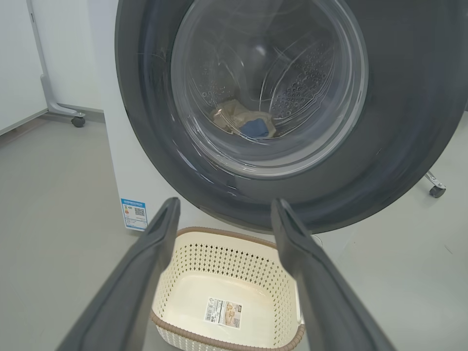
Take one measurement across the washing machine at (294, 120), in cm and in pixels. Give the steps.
Physical size ~ 54.7 cm
Endpoints: (106, 120), (458, 120)
Apparent size = 458 - 106 = 352 px
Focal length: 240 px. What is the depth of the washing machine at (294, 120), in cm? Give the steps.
Distance from the camera = focal length * physical size / apparent size = 240 * 54.7 / 352 = 37.3 cm
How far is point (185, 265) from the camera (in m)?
0.573
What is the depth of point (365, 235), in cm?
78.1
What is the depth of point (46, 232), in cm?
66.6
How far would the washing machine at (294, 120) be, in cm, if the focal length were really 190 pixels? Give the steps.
Distance from the camera = focal length * physical size / apparent size = 190 * 54.7 / 352 = 29.5 cm
